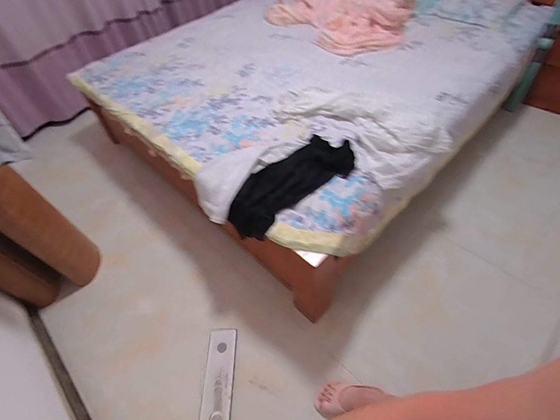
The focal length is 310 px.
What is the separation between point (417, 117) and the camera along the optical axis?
1295mm

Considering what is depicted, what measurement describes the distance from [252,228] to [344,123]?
0.651 m

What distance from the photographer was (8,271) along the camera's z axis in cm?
127.0

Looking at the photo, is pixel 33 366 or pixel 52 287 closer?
pixel 33 366

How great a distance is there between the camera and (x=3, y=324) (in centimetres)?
115.5

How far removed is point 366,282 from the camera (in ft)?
4.419

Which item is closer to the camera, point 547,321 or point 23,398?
point 23,398

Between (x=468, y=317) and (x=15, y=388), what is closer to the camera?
(x=15, y=388)

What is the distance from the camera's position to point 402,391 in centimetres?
116.6

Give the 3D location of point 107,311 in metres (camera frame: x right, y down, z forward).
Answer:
(-0.820, 0.480, 1.458)

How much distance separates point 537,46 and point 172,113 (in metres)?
1.949

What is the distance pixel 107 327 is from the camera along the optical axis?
1407 millimetres

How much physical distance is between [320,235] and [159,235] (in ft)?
3.326

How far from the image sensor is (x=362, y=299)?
1.325m

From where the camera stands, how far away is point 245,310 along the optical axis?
1357 mm

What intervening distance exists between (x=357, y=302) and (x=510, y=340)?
2.047ft

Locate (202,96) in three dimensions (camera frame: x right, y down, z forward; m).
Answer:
(-0.411, -0.600, 1.626)

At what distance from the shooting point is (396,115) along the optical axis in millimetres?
1307

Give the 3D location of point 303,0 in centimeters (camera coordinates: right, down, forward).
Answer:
(17.2, -152.5, 223.2)

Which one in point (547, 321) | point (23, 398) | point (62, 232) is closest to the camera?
point (23, 398)

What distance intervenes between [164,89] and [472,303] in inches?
74.48

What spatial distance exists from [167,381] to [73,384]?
1.188 feet

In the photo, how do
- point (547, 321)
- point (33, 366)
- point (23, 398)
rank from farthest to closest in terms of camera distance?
point (547, 321)
point (33, 366)
point (23, 398)
